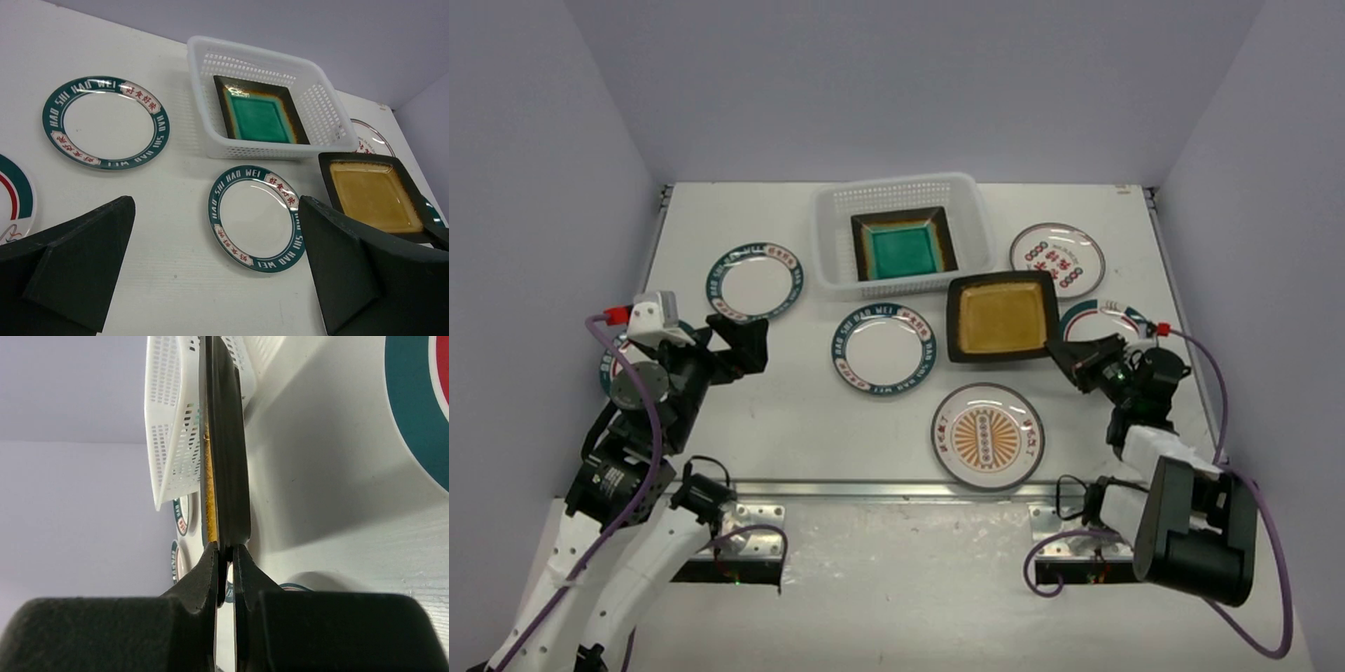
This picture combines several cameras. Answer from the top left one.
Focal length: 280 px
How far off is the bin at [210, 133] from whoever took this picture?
Approximately 42.8 cm.
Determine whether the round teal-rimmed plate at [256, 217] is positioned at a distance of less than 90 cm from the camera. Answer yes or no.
Yes.
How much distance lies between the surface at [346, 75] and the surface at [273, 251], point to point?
Approximately 60.3 cm.
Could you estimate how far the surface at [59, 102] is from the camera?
Approximately 44.1 cm.
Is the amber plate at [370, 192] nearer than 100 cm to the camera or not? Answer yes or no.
Yes.
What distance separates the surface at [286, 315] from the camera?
Approximately 42.6 cm.
